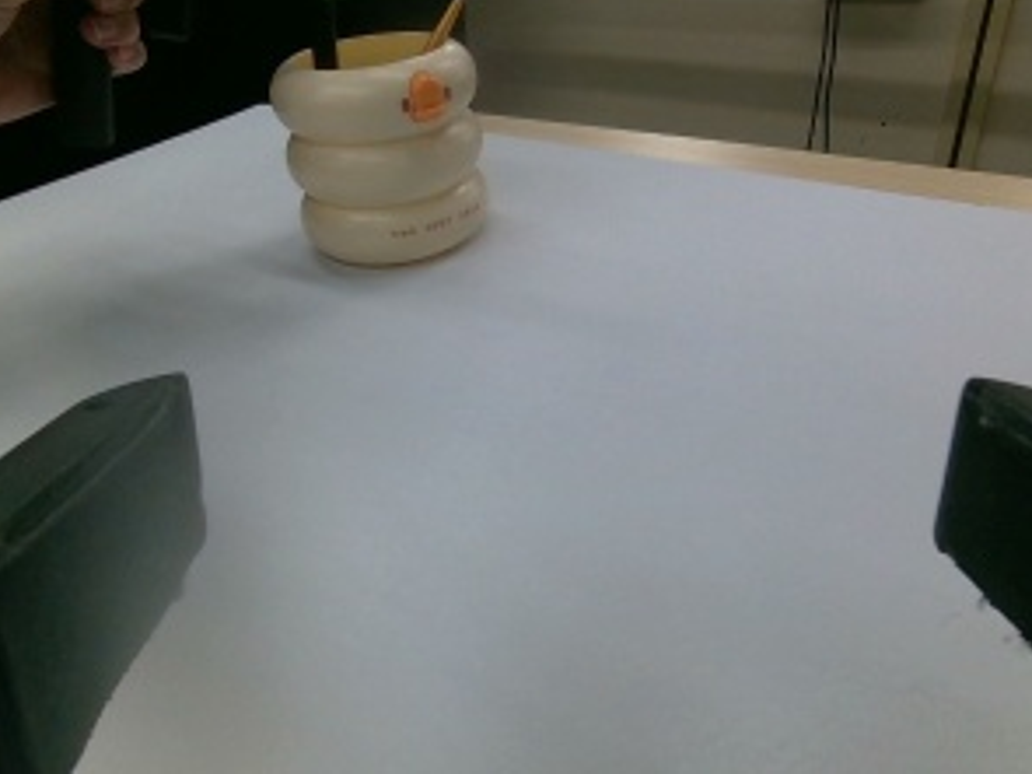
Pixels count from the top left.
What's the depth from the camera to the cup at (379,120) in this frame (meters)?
It's about 0.346 meters away.
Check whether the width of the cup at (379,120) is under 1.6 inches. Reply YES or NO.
NO
